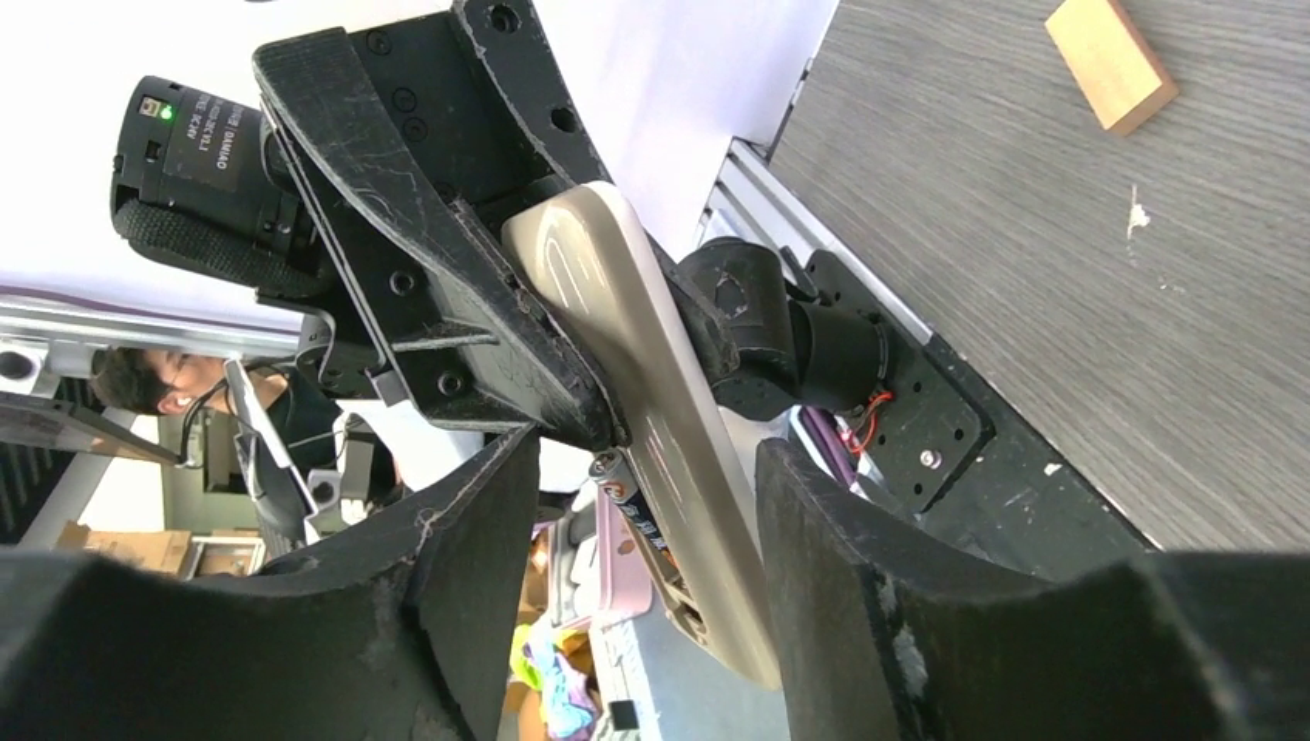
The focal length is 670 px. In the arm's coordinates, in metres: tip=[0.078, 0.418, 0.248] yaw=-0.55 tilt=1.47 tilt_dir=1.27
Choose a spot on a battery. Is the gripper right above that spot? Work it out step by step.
Battery: at (612, 474)
Where the gripper would land: (644, 448)
Gap right in the image ~ -0.010 m
Gap up in the image ~ -0.004 m
Image right, in the arm's axes = (cos(yaw), sin(yaw)) = (cos(-0.55), sin(-0.55)) = (0.853, -0.523)
Image up, in the arm's axes = (-sin(yaw), cos(yaw)) = (0.523, 0.853)
Move = gap right * image right + gap up * image up = -0.010 * (0.853, -0.523) + (-0.004) * (0.523, 0.853) = (-0.011, 0.002) m
New position = tip + move = (0.078, 0.418) + (-0.011, 0.002) = (0.067, 0.420) m
Distance to move = sqrt((-0.011)**2 + 0.002**2) = 0.011 m
Lined up (within 0.02 m)? 0.011 < 0.02, so yes
